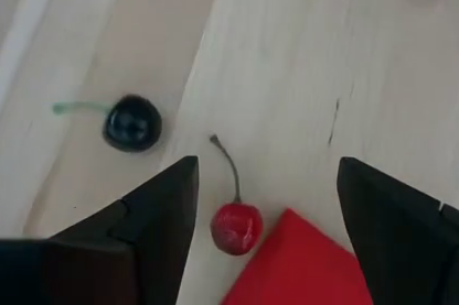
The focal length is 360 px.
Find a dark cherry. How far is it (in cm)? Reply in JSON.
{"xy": [132, 122], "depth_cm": 14.7}
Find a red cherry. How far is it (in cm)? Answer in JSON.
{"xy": [236, 222], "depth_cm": 14.5}
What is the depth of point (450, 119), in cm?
17.1
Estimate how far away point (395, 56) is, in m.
0.174
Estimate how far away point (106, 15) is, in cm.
17.3
